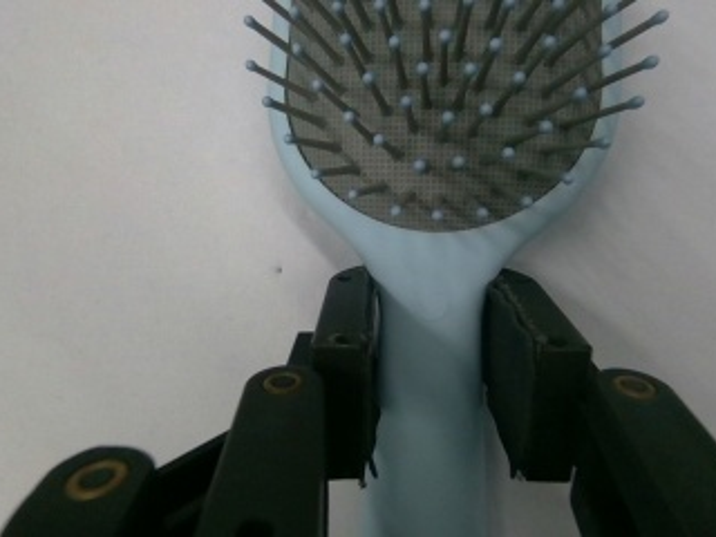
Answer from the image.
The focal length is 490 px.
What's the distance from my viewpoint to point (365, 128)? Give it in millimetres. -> Maybe 78 millimeters.
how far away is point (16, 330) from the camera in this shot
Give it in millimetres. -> The camera is 124 millimeters from point (16, 330).
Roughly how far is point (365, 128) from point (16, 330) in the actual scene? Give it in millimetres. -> I get 104 millimeters.
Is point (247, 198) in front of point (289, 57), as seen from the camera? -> Nope.
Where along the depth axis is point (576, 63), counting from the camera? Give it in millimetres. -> Approximately 75 millimeters.
